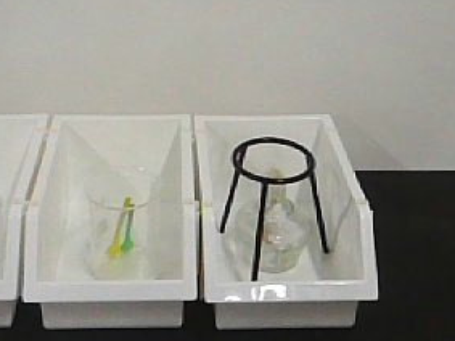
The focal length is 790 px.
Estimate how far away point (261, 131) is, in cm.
88.1
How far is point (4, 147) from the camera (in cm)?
88.7
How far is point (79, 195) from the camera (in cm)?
91.6
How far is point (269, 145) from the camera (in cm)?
88.8
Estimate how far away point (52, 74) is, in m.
0.931
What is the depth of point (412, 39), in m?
0.919
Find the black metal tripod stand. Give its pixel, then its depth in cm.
(238, 155), 88.5 cm
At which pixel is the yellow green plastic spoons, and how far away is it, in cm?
(122, 242), 82.2 cm
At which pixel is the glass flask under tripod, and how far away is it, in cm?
(270, 235), 81.4 cm
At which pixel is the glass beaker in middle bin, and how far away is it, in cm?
(108, 198), 90.5 cm
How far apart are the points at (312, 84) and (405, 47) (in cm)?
11.6
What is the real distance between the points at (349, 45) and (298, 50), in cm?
6.0
